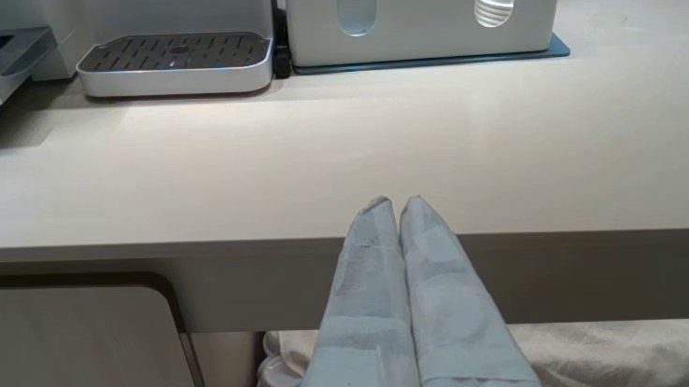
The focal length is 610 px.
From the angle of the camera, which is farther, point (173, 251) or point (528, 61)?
point (528, 61)

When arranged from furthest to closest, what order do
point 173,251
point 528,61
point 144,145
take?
point 528,61, point 144,145, point 173,251

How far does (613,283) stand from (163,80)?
445 mm

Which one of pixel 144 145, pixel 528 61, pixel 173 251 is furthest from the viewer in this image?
pixel 528 61

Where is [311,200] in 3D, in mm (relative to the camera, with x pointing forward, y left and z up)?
(466, 25, -6)

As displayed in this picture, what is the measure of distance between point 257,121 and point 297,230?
173 mm

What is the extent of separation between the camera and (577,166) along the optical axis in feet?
1.619

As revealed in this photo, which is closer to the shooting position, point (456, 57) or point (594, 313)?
point (594, 313)

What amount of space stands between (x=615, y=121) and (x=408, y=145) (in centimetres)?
19.0

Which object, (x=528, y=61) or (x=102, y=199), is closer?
(x=102, y=199)

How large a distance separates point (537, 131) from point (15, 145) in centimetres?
46.4

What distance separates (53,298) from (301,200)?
201 millimetres

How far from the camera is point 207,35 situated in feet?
2.202

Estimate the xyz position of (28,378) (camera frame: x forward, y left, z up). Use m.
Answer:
(0.513, 0.274, -0.160)

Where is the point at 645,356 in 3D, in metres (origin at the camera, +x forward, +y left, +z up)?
(0.720, -0.365, -0.198)

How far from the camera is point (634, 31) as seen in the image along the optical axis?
724mm

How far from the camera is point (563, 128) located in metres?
0.545

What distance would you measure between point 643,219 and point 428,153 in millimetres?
174

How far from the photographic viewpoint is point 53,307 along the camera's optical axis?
45.8cm

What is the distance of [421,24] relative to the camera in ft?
2.101

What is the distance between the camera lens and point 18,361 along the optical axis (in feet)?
1.637

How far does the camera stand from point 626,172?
483 mm

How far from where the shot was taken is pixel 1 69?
54.4 cm
